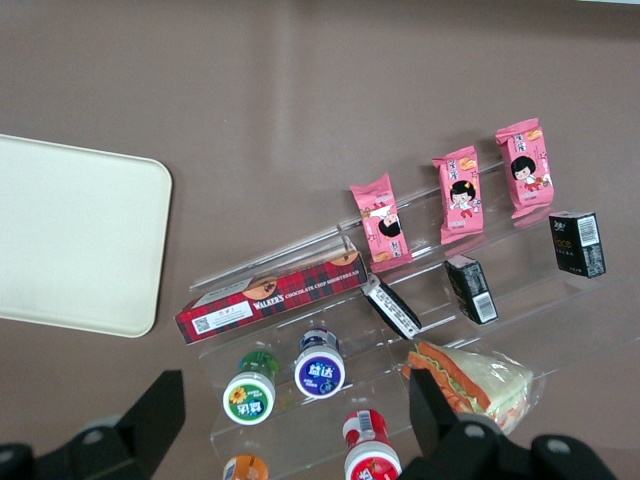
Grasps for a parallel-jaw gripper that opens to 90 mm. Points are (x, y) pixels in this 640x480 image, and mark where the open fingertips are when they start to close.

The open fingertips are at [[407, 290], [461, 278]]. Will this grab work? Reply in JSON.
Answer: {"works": false, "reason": "finger_hits_object"}

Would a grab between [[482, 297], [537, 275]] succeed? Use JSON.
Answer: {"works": false, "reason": "finger_hits_object"}

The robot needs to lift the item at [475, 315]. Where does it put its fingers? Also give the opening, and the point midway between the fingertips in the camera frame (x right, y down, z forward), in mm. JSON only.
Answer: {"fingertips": [[442, 298], [494, 281]], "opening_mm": 67, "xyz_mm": [175, 60, 466]}

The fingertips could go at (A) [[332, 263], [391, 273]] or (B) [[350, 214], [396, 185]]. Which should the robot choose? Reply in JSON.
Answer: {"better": "B", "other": "slips"}

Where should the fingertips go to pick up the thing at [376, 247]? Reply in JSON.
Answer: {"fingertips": [[348, 217], [408, 228]]}

